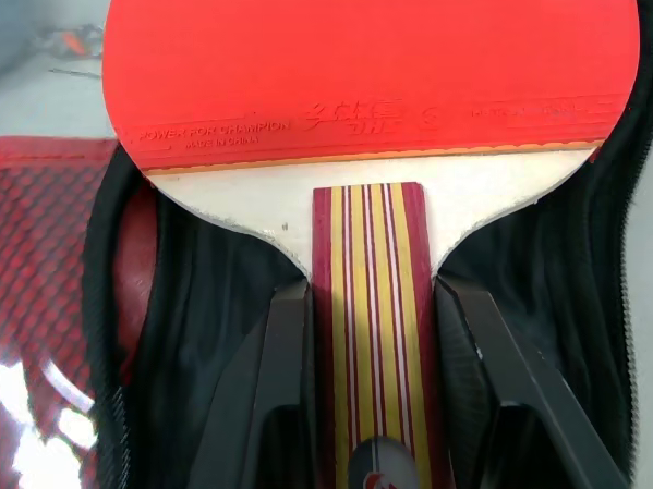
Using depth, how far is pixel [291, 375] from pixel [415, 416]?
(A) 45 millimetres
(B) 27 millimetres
B
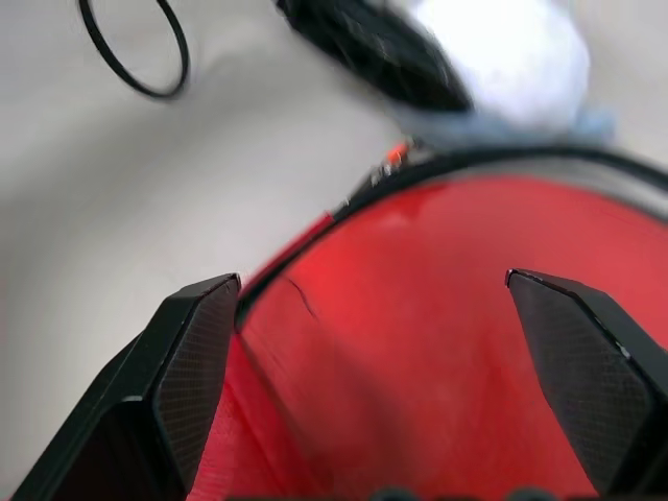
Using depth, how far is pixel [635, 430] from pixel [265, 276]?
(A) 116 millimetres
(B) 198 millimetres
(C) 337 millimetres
A
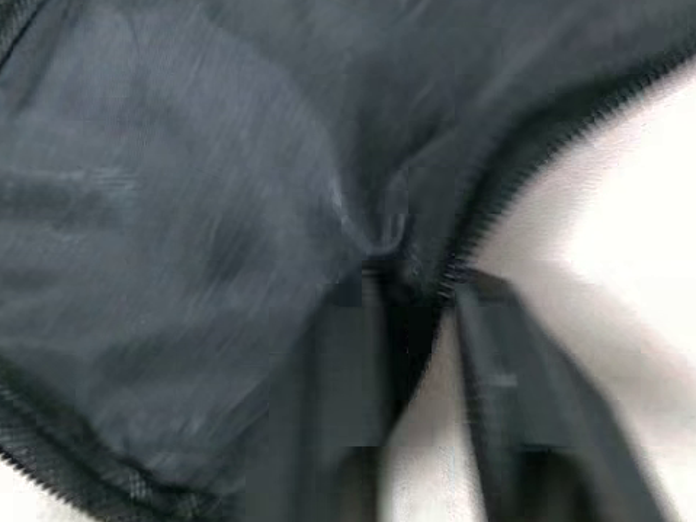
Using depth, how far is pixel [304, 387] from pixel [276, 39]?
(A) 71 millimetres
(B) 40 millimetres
A
